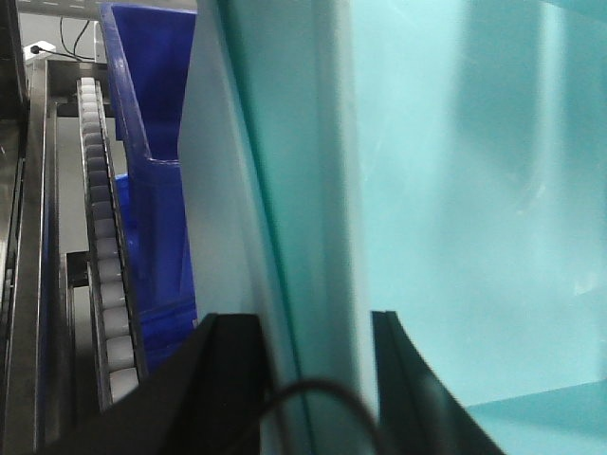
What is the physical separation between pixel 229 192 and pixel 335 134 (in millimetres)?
57

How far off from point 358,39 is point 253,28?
8.5cm

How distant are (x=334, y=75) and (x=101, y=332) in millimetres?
440

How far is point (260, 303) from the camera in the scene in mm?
112

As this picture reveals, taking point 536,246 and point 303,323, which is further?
point 536,246

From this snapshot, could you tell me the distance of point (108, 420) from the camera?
6.9 centimetres

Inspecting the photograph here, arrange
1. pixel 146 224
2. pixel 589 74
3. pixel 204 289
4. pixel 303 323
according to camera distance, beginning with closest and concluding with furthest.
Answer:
pixel 303 323, pixel 204 289, pixel 589 74, pixel 146 224

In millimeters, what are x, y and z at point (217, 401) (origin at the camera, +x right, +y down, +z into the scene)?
(-13, 35, 84)

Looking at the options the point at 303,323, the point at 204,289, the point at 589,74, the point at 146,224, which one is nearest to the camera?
the point at 303,323

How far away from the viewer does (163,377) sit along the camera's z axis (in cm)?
8.2

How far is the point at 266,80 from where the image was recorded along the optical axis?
0.374 ft

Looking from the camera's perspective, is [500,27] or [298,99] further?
[500,27]

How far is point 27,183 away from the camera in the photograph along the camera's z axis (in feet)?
1.795

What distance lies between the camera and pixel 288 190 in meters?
0.106

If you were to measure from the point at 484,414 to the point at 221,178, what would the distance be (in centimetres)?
18.1

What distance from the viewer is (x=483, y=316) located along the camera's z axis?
229mm

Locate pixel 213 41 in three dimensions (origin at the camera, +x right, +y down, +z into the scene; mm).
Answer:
(-23, -49, 138)

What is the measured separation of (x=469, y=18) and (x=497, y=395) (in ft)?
0.599

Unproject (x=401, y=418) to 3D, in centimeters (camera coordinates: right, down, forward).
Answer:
(1.7, 3.3, 7.4)

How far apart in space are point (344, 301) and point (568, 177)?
21.6 cm

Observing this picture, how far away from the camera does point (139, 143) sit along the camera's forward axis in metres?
0.418

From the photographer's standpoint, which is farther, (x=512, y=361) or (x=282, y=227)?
(x=512, y=361)

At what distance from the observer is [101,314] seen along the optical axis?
1.528ft
